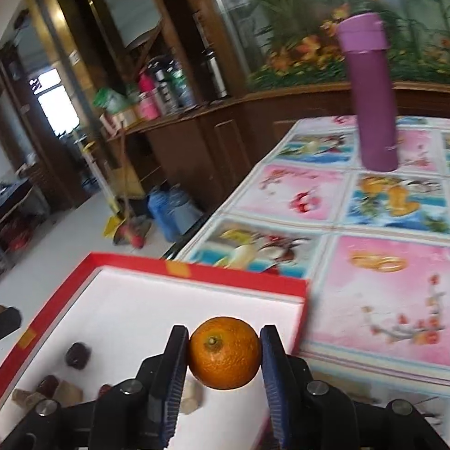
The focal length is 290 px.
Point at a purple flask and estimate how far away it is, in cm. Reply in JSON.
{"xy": [371, 97], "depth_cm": 28.4}
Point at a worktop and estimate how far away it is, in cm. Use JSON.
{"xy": [410, 282], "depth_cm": 20.7}
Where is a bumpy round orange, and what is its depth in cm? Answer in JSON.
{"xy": [224, 352], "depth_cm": 10.5}
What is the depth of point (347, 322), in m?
0.206
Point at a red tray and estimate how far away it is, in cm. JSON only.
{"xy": [207, 282], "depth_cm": 26.2}
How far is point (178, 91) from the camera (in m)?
1.465
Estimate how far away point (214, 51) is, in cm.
118.9
